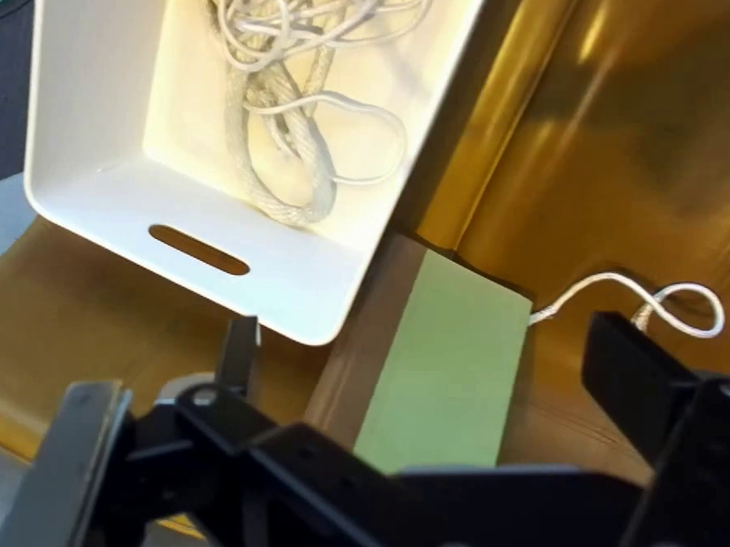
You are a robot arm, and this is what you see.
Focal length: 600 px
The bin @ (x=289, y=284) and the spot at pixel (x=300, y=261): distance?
About 4.2 centimeters
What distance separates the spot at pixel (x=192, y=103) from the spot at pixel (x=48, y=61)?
About 16.3 centimeters
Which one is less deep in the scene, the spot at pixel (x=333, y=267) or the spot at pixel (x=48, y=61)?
The spot at pixel (x=48, y=61)
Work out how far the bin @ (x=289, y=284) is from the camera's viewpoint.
About 52.9 centimeters
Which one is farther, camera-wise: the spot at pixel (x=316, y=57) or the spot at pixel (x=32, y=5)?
The spot at pixel (x=32, y=5)
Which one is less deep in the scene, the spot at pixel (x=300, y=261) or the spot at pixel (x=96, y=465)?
The spot at pixel (x=96, y=465)
